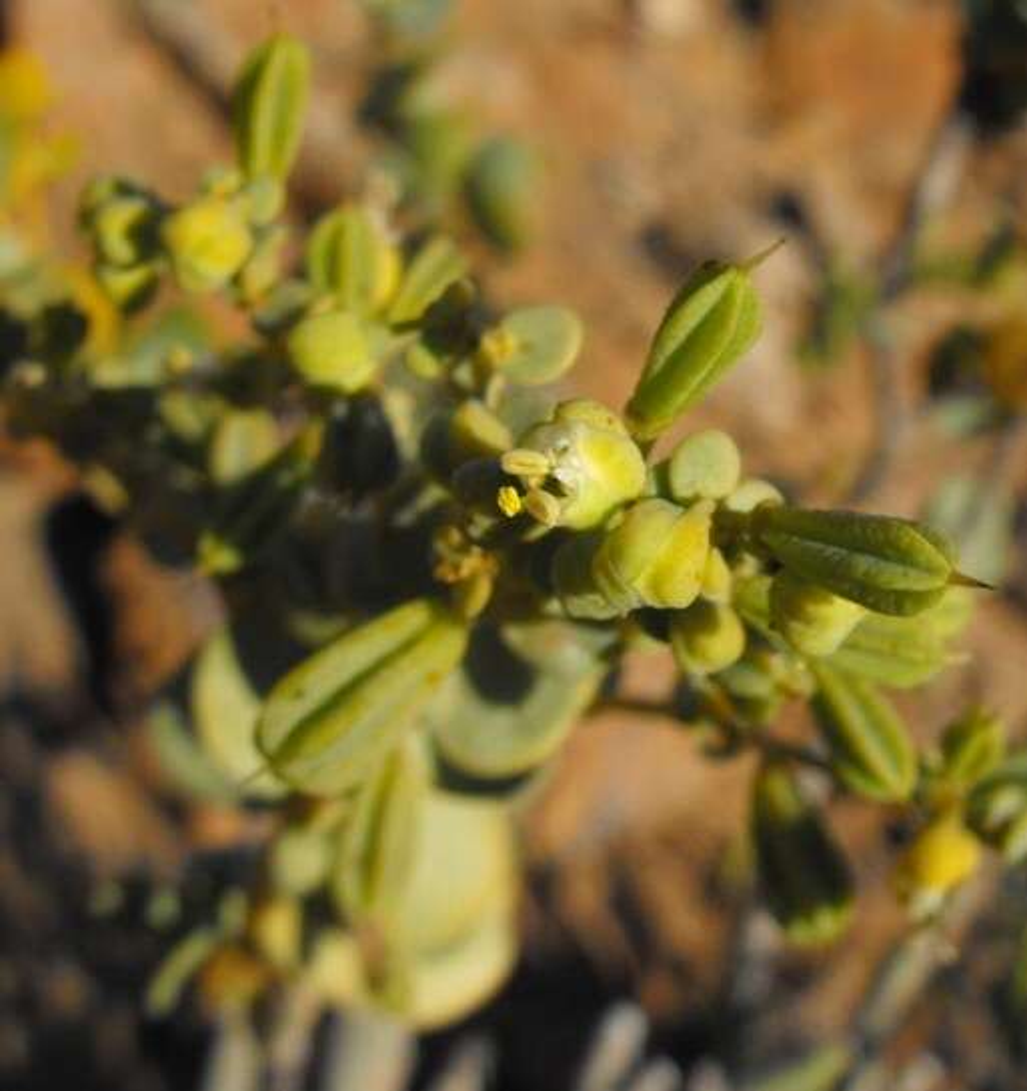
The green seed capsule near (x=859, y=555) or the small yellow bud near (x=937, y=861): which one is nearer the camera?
The nearer one is the green seed capsule.

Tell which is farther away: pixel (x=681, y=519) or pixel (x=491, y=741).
My answer is pixel (x=491, y=741).

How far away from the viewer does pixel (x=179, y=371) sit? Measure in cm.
19.9 centimeters from the camera.

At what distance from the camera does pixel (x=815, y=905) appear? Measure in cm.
Approximately 19.3 centimeters.

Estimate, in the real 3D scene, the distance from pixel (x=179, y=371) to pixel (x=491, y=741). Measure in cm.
~3.8 centimeters

